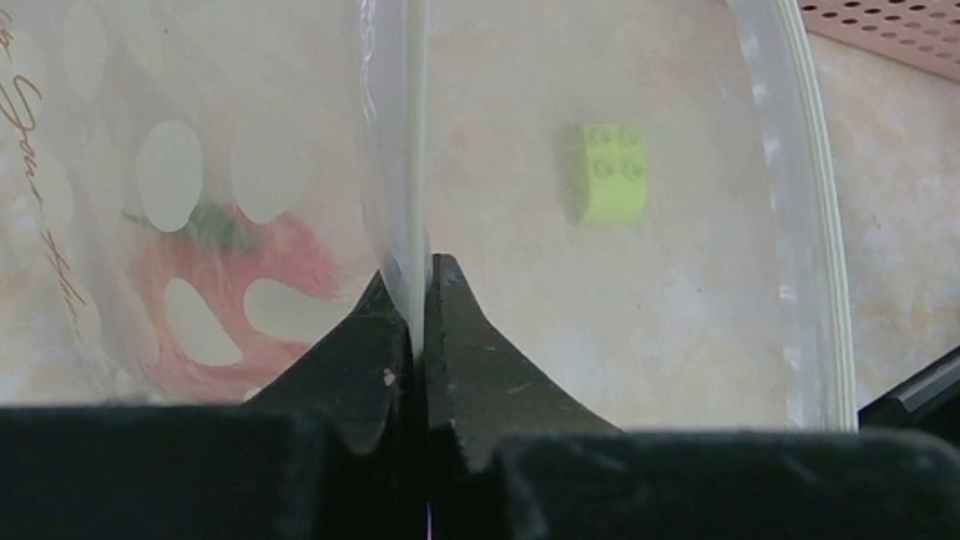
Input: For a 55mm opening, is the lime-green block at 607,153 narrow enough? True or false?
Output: true
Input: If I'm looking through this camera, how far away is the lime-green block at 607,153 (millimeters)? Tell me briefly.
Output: Along the camera's viewing axis, the lime-green block at 607,153 is 380mm out.
